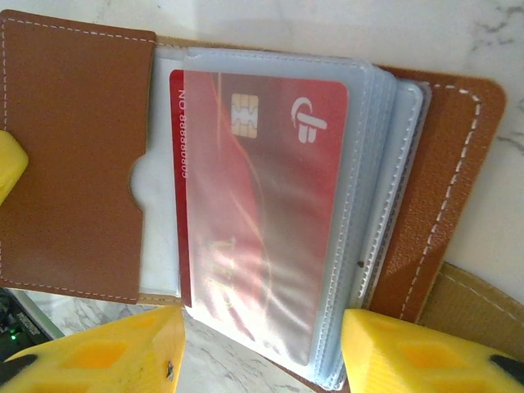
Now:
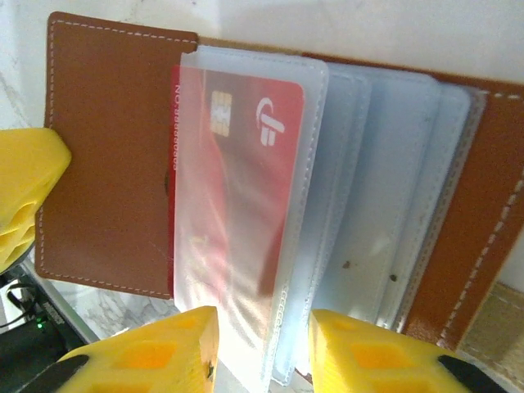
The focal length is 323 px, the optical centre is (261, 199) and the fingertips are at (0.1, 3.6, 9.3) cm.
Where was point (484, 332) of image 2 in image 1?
[435, 310]
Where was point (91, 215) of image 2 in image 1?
[58, 220]
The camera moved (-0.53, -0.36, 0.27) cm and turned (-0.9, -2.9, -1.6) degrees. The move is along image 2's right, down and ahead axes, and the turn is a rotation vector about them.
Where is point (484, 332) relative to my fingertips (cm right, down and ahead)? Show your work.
Same point in image 1: (435, 310)
Lens distortion: small
Corrected for the turn = (435, 310) rotated by (0.9, 2.9, 1.6) degrees = (452, 313)
Shift in x = 452 - 484 = -32 px
Pixels from centre = 452 - 261 = 191 px
Depth = (focal length × move right - pixels from centre × move ahead) / shift = (323 × (-0.53) - 191 × 0.27) / (-32) = (-171.19 - 51.57) / (-32) = -222.76 / (-32) = 7.0 cm
Right of the camera = (x - centre x) × depth / focal length = (484 - 261) × 7.0 / 323 = 4.8 cm
Down from the camera = (y - centre y) × depth / focal length = (332 - 199) × 7.0 / 323 = 2.9 cm
Offset = (right, down, depth) - fingertips = (4.8, 2.9, 7.0) - (0.1, 3.6, 9.3) = (4.7, -0.7, -2.3) cm
Between the fingers? maybe
